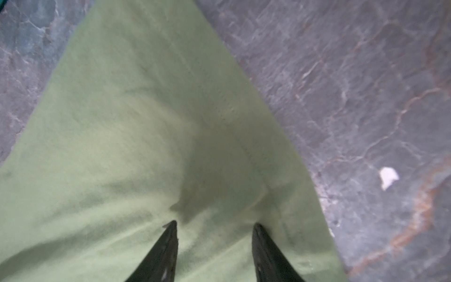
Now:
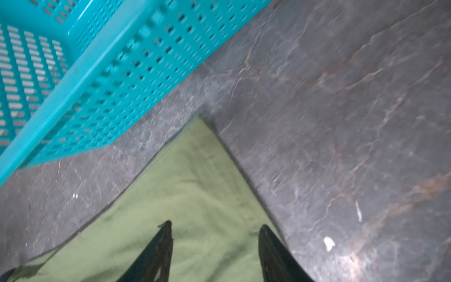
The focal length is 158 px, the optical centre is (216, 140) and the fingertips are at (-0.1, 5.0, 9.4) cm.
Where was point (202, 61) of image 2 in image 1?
out of view
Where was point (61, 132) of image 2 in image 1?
out of view
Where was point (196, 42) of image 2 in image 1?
out of view
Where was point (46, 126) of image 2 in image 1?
out of view
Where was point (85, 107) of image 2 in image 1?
out of view
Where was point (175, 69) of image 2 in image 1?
out of view
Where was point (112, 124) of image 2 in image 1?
out of view
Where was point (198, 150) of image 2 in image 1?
[150, 23]
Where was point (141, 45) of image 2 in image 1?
out of view
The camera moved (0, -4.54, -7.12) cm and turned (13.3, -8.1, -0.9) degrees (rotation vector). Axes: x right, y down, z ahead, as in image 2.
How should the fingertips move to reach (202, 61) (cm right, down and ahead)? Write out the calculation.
In image 1: out of view, so can't triangulate
Estimated depth ≈ 16.5 cm
Right of the camera ≈ -1.5 cm
Down from the camera ≈ -7.8 cm
Offset = (right, down, depth) - fingertips = (-1.5, -7.8, 16.5) - (-0.1, 5.0, 9.4) = (-1.4, -12.8, 7.1) cm
Between the fingers? no
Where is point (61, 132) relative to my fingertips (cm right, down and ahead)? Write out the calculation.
In image 1: out of view, so can't triangulate
Estimated depth ≈ 12.6 cm
Right of the camera = (x - centre x) * depth / focal length = (61 - 216) * 12.6 / 158 = -12.4 cm
Down from the camera = (y - centre y) * depth / focal length = (132 - 140) * 12.6 / 158 = -0.6 cm
Offset = (right, down, depth) - fingertips = (-12.4, -0.6, 12.6) - (-0.1, 5.0, 9.4) = (-12.3, -5.6, 3.2) cm
Between the fingers? no
